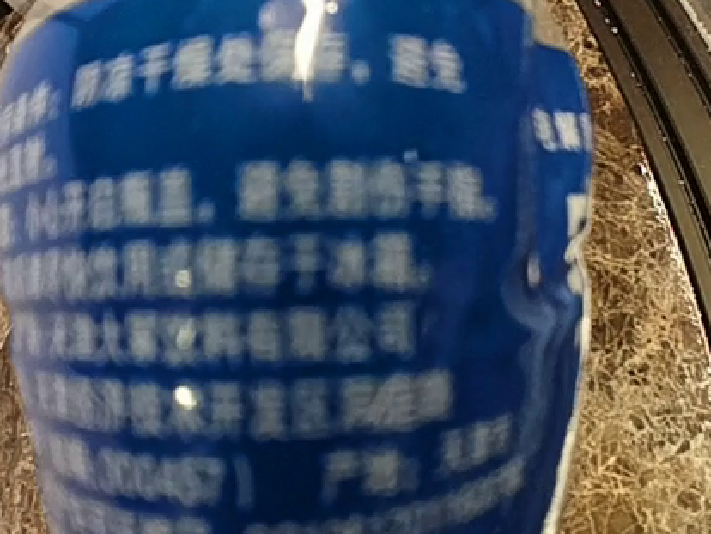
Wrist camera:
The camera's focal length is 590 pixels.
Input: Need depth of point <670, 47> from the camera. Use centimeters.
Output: I'd say 27.4 cm.
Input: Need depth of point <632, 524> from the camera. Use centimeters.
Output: I'd say 20.0 cm.
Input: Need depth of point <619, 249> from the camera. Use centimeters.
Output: I'd say 24.7 cm.
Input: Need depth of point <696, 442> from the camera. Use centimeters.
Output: I'd say 20.3 cm.
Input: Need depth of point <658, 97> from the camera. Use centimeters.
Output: I'd say 26.7 cm.
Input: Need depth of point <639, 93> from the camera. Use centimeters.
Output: I'd say 27.2 cm.
